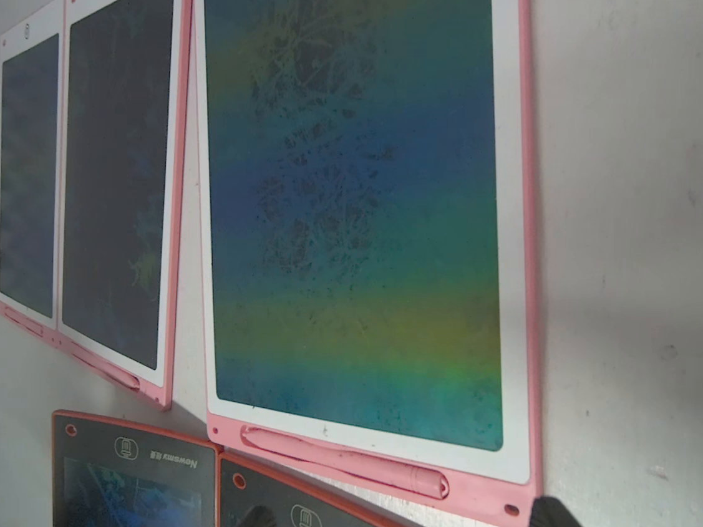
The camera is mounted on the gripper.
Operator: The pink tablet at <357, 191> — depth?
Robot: ~180 mm
